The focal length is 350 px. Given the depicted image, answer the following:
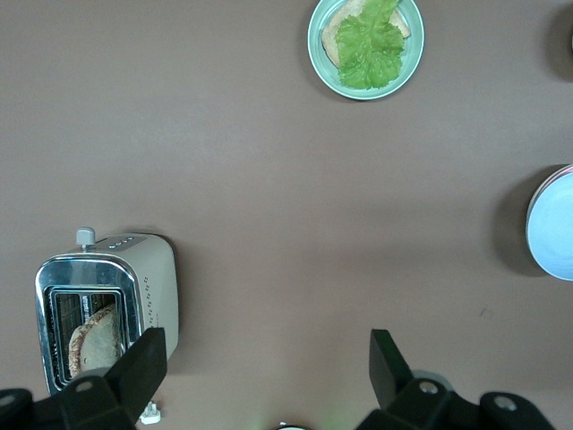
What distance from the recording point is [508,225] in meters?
0.660

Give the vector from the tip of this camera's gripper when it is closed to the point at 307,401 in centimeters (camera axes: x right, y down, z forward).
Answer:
(4.8, 31.1, 54.0)

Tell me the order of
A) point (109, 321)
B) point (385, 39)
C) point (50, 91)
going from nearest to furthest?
point (109, 321), point (385, 39), point (50, 91)

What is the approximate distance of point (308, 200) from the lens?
649mm

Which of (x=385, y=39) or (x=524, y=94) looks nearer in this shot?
(x=385, y=39)

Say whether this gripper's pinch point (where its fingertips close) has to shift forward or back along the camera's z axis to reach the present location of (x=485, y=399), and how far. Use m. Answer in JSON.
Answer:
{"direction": "back", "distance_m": 0.065}

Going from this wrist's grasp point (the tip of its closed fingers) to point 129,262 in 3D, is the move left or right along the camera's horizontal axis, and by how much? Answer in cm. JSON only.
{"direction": "left", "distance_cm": 22.2}

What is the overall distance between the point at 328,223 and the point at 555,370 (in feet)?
1.825

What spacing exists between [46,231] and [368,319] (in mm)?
642

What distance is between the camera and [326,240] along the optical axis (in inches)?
25.95

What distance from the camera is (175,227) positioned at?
0.655 metres

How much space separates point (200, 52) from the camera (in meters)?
0.614

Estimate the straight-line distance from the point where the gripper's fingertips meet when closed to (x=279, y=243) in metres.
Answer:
0.495

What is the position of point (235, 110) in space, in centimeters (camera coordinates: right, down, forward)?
(-9.8, -19.6, 62.8)

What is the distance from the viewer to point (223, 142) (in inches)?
24.99

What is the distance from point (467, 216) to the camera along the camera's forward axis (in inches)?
25.84

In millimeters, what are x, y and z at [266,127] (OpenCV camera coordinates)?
(-42, -166, 632)

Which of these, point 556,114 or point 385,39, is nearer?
point 385,39

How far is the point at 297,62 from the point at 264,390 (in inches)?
25.03

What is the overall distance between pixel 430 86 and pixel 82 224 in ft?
2.276

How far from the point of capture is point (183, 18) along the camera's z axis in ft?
1.989

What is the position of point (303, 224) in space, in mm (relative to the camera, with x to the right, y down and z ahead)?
(28, 10, 655)

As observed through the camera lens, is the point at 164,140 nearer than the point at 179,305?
Yes

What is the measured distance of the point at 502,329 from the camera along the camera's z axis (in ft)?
2.253

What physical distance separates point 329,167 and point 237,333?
1.211 feet

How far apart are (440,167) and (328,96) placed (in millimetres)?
248

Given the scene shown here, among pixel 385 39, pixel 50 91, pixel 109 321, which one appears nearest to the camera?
pixel 109 321
